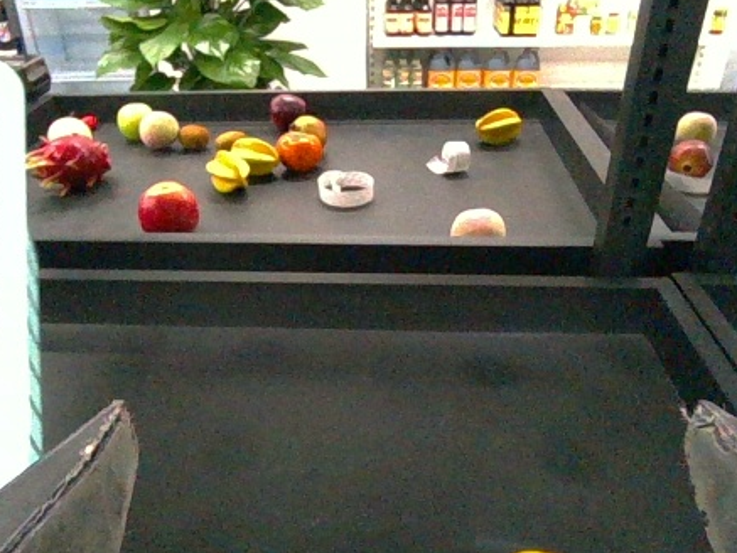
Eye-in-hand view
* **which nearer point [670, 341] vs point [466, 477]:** Point [466, 477].
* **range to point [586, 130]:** 126.6 centimetres.
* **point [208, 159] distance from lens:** 130.2 centimetres.
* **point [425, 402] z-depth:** 73.2 centimetres.
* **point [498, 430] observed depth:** 69.7 centimetres.
